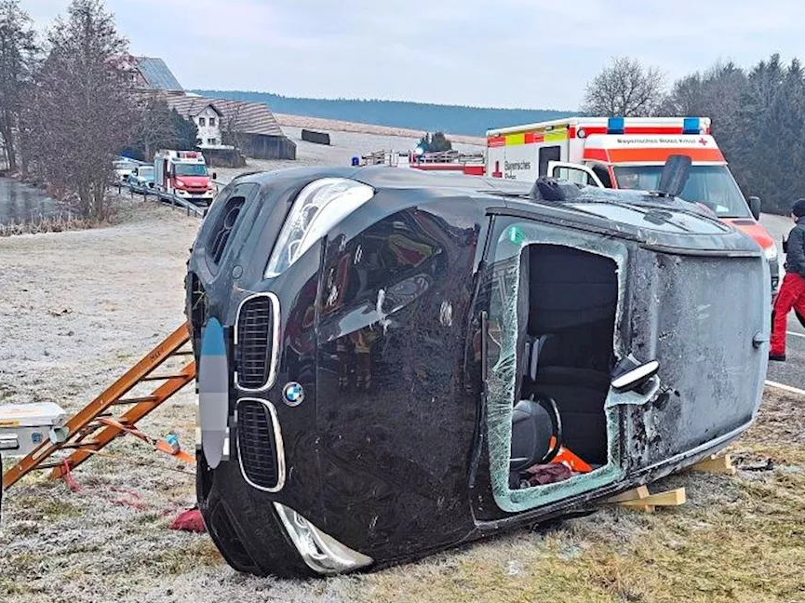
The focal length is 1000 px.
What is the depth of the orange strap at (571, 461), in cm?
543.8
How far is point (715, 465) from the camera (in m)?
6.258
